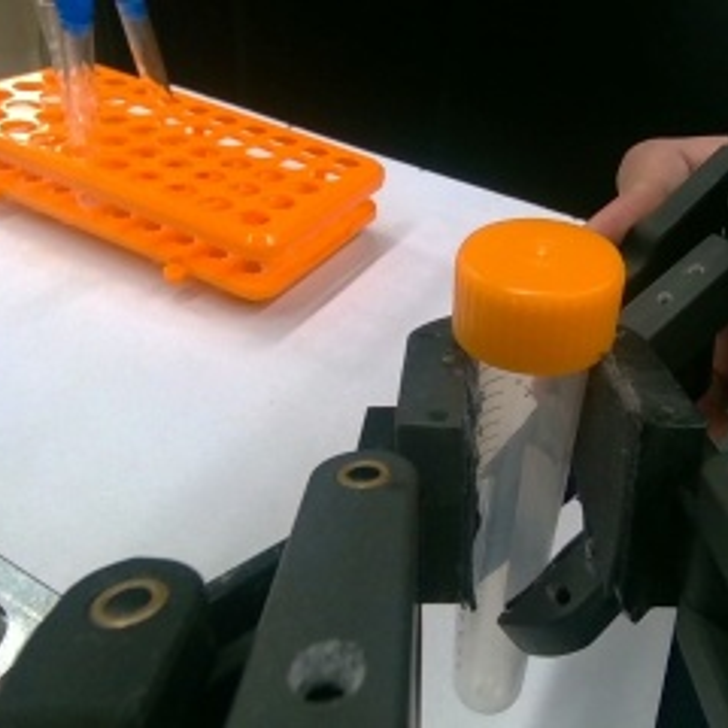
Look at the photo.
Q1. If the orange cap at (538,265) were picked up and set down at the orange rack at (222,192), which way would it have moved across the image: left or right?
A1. Left.

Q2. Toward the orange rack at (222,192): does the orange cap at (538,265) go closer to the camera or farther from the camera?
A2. Farther.

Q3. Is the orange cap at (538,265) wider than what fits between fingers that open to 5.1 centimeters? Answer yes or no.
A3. No.

